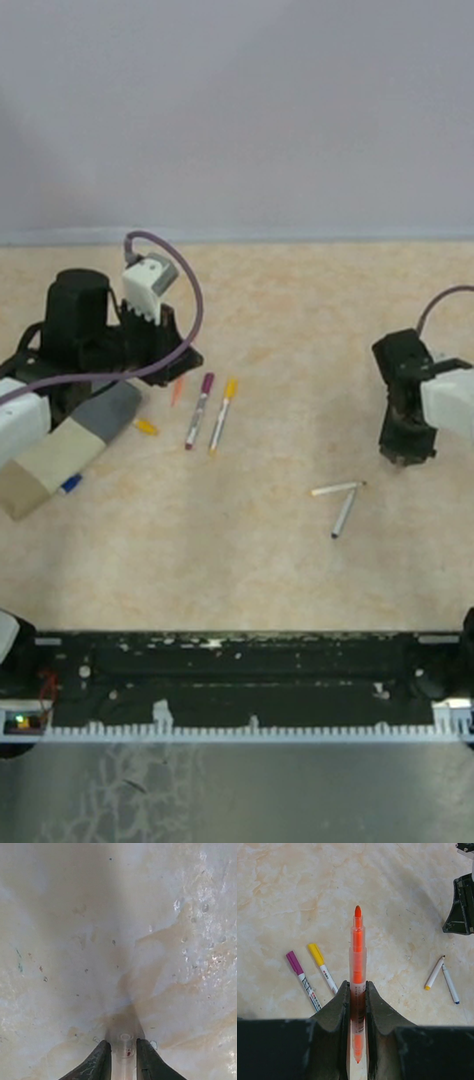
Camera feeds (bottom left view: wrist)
- how much distance between gripper fingers and the small pale translucent pen cap seen at 124,1067
(Unit: cm)
- 1.8 cm
